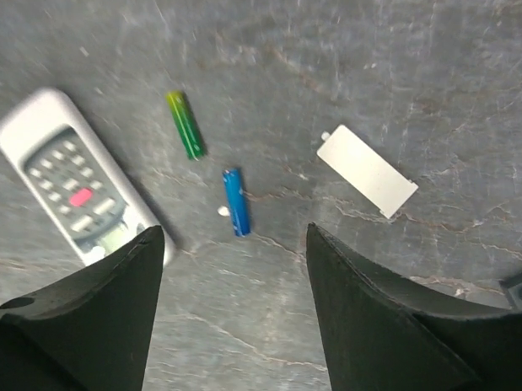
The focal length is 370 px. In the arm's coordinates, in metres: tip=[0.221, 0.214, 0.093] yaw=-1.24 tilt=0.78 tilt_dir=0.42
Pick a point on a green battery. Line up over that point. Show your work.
Green battery: pixel (186, 125)
Going straight down, the gripper lands at: (247, 205)
Error right in the picture ~ -0.038 m
Error up in the picture ~ 0.050 m
Picture right, in the arm's axes = (cos(yaw), sin(yaw)) = (cos(-1.24), sin(-1.24)) = (0.325, -0.946)
Picture up, in the arm's axes = (-sin(yaw), cos(yaw)) = (0.946, 0.325)
Move = error right * picture right + error up * picture up = -0.038 * (0.325, -0.946) + 0.050 * (0.946, 0.325) = (0.035, 0.052) m
New position = tip + move = (0.221, 0.214) + (0.035, 0.052) = (0.256, 0.266) m
Length of the move = sqrt(0.035**2 + 0.052**2) = 0.063 m
Lined up already (within 0.02 m)? 0.063 >= 0.02, so no
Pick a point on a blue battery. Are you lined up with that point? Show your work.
Blue battery: pixel (236, 201)
Going straight down, the gripper lands at: (247, 205)
Error right in the picture ~ -0.008 m
Error up in the picture ~ 0.003 m
Picture right, in the arm's axes = (cos(yaw), sin(yaw)) = (cos(-1.24), sin(-1.24)) = (0.325, -0.946)
Picture up, in the arm's axes = (-sin(yaw), cos(yaw)) = (0.946, 0.325)
Move = error right * picture right + error up * picture up = -0.008 * (0.325, -0.946) + 0.003 * (0.946, 0.325) = (0.000, 0.009) m
New position = tip + move = (0.221, 0.214) + (0.000, 0.009) = (0.221, 0.223) m
Length of the move = sqrt(0.000**2 + 0.009**2) = 0.009 m
Lined up (within 0.02 m)? 0.009 < 0.02, so yes
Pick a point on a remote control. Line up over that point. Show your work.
Remote control: pixel (78, 186)
Going straight down, the gripper lands at: (247, 205)
Error right in the picture ~ -0.106 m
Error up in the picture ~ 0.013 m
Picture right, in the arm's axes = (cos(yaw), sin(yaw)) = (cos(-1.24), sin(-1.24)) = (0.325, -0.946)
Picture up, in the arm's axes = (-sin(yaw), cos(yaw)) = (0.946, 0.325)
Move = error right * picture right + error up * picture up = -0.106 * (0.325, -0.946) + 0.013 * (0.946, 0.325) = (-0.022, 0.105) m
New position = tip + move = (0.221, 0.214) + (-0.022, 0.105) = (0.199, 0.319) m
Length of the move = sqrt((-0.022)**2 + 0.105**2) = 0.107 m
Lined up already (within 0.02 m)? 0.107 >= 0.02, so no
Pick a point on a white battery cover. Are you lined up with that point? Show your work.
White battery cover: pixel (366, 168)
Going straight down, the gripper lands at: (247, 205)
Error right in the picture ~ 0.072 m
Error up in the picture ~ 0.023 m
Picture right, in the arm's axes = (cos(yaw), sin(yaw)) = (cos(-1.24), sin(-1.24)) = (0.325, -0.946)
Picture up, in the arm's axes = (-sin(yaw), cos(yaw)) = (0.946, 0.325)
Move = error right * picture right + error up * picture up = 0.072 * (0.325, -0.946) + 0.023 * (0.946, 0.325) = (0.045, -0.061) m
New position = tip + move = (0.221, 0.214) + (0.045, -0.061) = (0.266, 0.153) m
Length of the move = sqrt(0.045**2 + (-0.061)**2) = 0.076 m
Lined up (within 0.02 m)? 0.076 >= 0.02, so no
